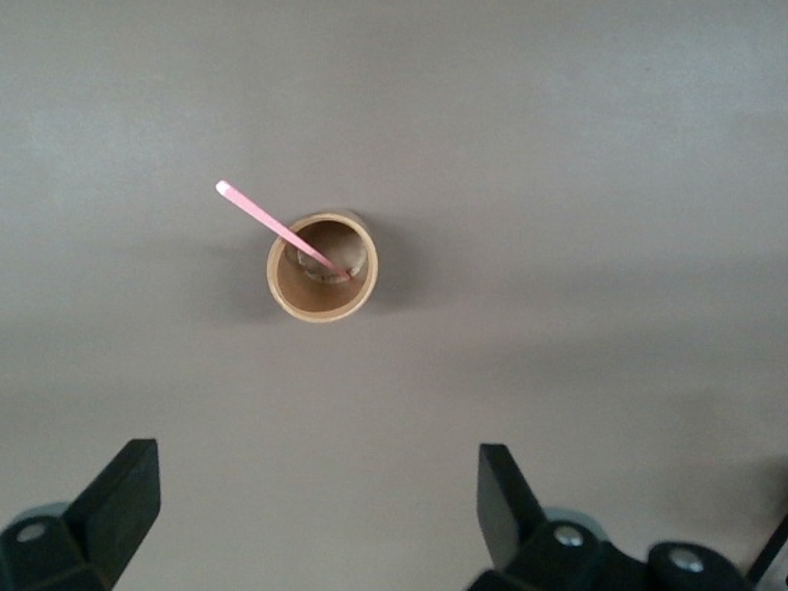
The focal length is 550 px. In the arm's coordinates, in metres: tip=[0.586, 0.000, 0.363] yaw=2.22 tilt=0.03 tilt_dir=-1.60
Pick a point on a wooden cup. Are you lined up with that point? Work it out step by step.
Wooden cup: at (323, 285)
Spot straight below the gripper: (347, 303)
Offset right in the picture ≈ -0.026 m
Offset up in the picture ≈ -0.001 m
Picture right, in the arm's axes = (cos(yaw), sin(yaw)) = (cos(2.22), sin(2.22)) = (-0.605, 0.797)
Picture up, in the arm's axes = (-sin(yaw), cos(yaw)) = (-0.797, -0.605)
Move = offset right × picture right + offset up × picture up = -0.026 × (-0.605, 0.797) + (-0.001) × (-0.797, -0.605) = (0.017, -0.020) m
New position = tip + move = (0.586, 0.000) + (0.017, -0.020) = (0.603, -0.020) m
Length of the move = √(0.017² + (-0.020)²) = 0.026 m
Lined up (within 0.02 m)? 0.026 ≥ 0.02, so no
